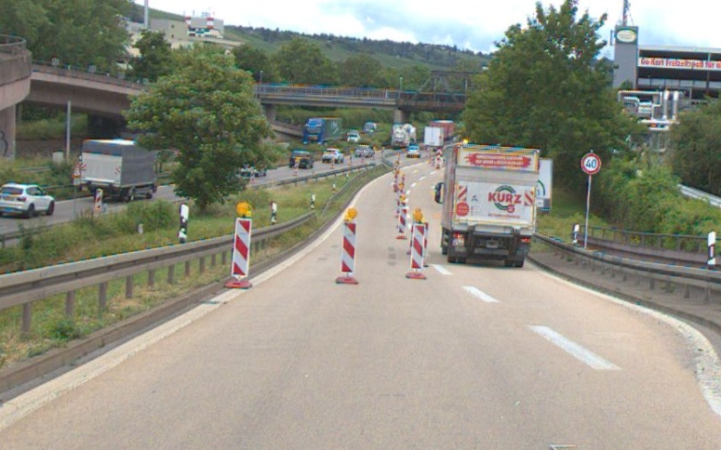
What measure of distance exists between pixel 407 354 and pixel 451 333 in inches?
110

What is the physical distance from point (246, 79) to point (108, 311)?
5064 cm

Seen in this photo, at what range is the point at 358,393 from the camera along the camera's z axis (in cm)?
1301

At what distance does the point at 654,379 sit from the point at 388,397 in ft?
10.6

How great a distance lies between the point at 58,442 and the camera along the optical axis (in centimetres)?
997

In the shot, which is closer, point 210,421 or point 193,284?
point 210,421

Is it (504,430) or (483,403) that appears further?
(483,403)

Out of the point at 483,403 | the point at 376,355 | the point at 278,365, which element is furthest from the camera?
the point at 376,355

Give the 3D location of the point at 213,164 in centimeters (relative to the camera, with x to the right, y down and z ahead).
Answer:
(-661, -266, 6939)

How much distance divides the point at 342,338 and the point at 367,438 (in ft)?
24.8

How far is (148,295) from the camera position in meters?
22.7

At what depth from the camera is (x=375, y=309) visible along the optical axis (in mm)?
23360

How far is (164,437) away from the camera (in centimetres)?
1025

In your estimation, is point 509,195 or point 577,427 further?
point 509,195

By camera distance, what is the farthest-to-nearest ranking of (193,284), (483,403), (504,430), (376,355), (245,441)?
(193,284)
(376,355)
(483,403)
(504,430)
(245,441)

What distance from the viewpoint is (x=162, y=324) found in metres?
19.6

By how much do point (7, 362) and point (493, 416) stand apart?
436cm

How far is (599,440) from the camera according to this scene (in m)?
10.6

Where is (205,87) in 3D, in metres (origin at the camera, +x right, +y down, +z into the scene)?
(-7.03, -5.96, 69.72)

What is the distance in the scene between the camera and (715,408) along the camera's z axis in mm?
12484

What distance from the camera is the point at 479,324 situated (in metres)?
21.0

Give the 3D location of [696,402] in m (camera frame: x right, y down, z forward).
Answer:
(2.92, 1.48, 12.87)

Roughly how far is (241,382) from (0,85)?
85.9 ft
